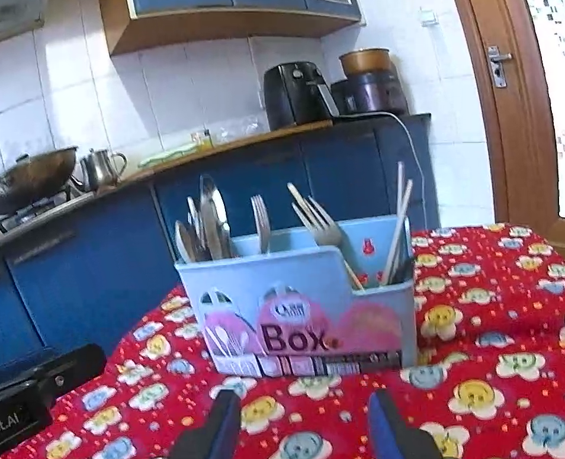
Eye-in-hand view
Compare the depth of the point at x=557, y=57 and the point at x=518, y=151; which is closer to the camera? The point at x=557, y=57.
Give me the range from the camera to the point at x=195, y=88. 1.41 metres.
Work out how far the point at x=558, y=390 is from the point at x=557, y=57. 1.42 metres.
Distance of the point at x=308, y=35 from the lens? 1.73 metres.
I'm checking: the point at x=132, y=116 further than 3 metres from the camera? No.
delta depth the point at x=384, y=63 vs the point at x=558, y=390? 1.27 metres.
